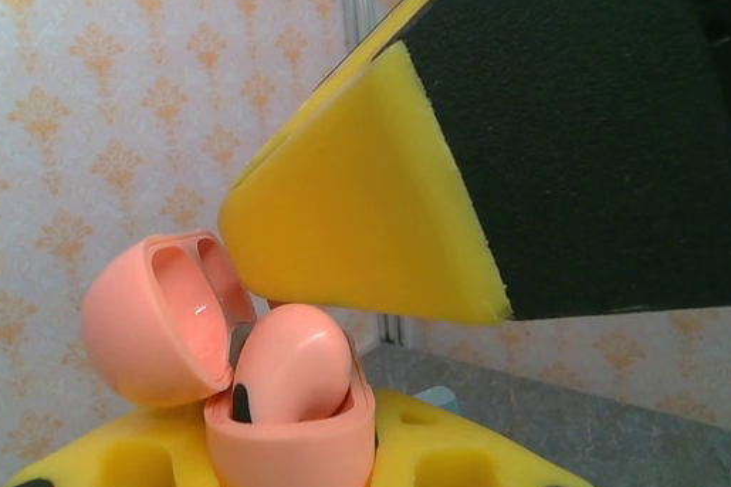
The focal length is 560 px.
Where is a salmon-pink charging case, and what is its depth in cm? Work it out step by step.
Location: (162, 311)
Opposite edges: (129, 248), (205, 396)
Apparent span = sqrt((205 - 129)^2 + (396 - 248)^2) = 166 px
Physical span ≈ 2.2 cm
Distance from the camera = focal length * physical span / apparent span = 560 * 2.2 / 166 = 7.4 cm
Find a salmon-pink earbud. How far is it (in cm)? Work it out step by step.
Location: (291, 376)
Opposite edges: (237, 364), (351, 364)
Apparent span = 351 - 237 = 114 px
Physical span ≈ 1.5 cm
Distance from the camera = focal length * physical span / apparent span = 560 * 1.5 / 114 = 7.4 cm
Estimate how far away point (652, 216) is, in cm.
6.2
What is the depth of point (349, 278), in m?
0.073
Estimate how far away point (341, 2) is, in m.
0.835
